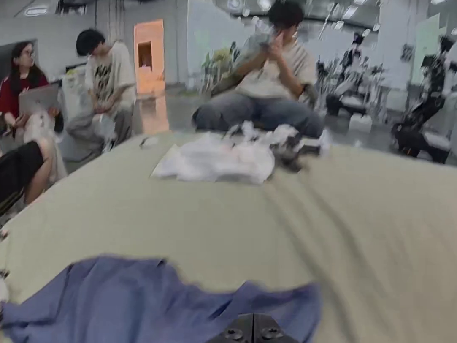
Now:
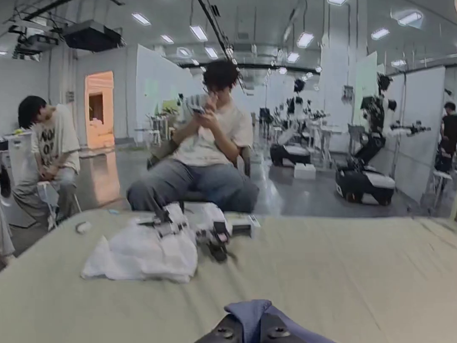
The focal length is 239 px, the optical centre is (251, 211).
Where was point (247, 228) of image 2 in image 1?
[316, 149]
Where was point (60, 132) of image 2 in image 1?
[117, 67]
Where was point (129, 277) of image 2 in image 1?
[201, 178]
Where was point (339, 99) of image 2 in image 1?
[397, 58]
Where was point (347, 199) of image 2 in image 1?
[403, 153]
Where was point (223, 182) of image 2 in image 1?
[290, 111]
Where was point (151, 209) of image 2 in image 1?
[218, 129]
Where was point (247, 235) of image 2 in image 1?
[316, 155]
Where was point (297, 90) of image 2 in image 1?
[356, 42]
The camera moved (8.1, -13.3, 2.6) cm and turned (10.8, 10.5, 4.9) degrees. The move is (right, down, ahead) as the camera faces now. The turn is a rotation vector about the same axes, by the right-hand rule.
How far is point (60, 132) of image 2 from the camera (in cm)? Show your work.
Match in image 1: (117, 67)
Lens distortion: too large to triangulate
Depth by eye ≈ 141.2 cm
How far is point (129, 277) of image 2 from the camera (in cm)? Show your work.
Match in image 1: (201, 178)
Lens distortion: too large to triangulate
Depth by eye ≈ 57.8 cm
